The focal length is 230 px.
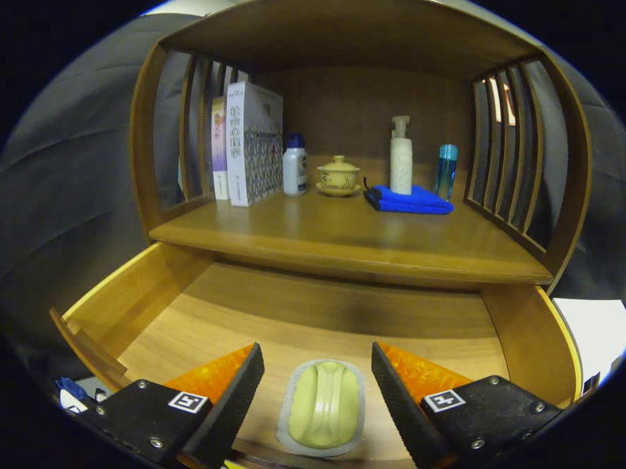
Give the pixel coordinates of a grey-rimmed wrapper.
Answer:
[324,407]

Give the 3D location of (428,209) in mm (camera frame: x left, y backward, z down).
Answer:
(-187, -339, -49)

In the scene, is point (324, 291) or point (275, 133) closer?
point (324, 291)

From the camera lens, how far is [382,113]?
17.05 inches

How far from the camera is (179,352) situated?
0.20 m

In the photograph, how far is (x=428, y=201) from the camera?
34.3cm

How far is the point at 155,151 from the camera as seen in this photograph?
0.69m

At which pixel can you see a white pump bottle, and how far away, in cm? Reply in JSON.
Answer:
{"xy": [401, 155], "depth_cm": 38.7}

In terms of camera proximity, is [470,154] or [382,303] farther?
[470,154]

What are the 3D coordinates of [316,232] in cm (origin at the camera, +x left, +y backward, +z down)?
(-0.4, -26.2, -0.2)

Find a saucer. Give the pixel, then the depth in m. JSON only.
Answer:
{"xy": [340, 192], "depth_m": 0.409}

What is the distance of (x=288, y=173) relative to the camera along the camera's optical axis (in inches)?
15.71

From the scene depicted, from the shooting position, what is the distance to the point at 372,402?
150 millimetres

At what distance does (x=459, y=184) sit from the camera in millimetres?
449

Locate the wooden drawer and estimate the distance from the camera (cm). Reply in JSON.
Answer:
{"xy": [154, 298], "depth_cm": 25.3}

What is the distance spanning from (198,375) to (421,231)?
280 millimetres

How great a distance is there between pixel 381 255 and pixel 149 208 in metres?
0.31

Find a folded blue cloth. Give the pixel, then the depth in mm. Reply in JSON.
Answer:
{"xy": [412, 200], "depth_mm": 344}

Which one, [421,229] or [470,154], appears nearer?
[421,229]

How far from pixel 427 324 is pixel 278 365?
0.19 m

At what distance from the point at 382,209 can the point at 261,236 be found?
19.3 centimetres

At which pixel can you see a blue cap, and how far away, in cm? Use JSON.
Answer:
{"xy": [295, 141], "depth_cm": 38.1}

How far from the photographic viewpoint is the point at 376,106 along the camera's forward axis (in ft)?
1.41
